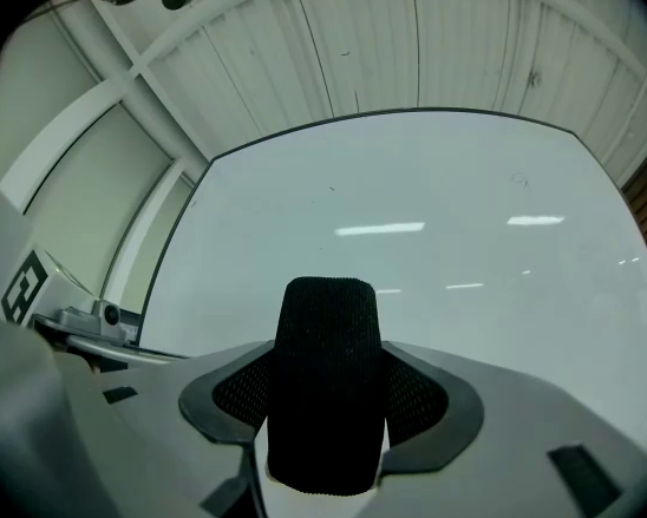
Prompt: Give me the direct distance from the point at (x=200, y=271) to the point at (x=360, y=184). Answer in mm.
Response: roughly 316 mm

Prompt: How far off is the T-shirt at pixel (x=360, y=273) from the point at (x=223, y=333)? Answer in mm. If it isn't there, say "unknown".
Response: unknown

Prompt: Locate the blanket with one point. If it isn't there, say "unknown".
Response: unknown

Prompt: Which is closest to the camera between the point at (x=182, y=150) and the big whiteboard at pixel (x=446, y=246)? If it isn't there, say "unknown".
Response: the big whiteboard at pixel (x=446, y=246)

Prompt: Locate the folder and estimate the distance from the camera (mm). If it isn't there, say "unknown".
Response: unknown

